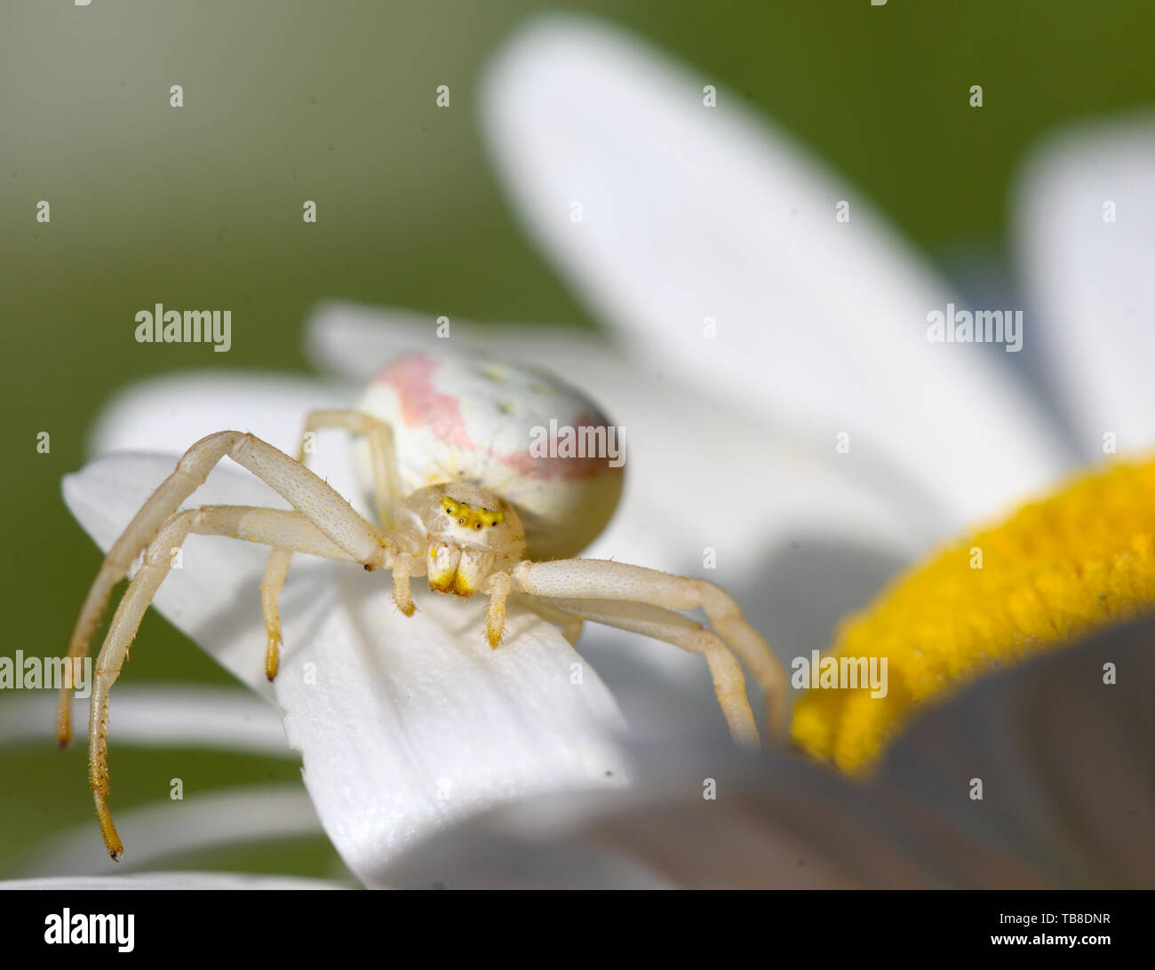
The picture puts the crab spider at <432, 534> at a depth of 5.1 centimeters.
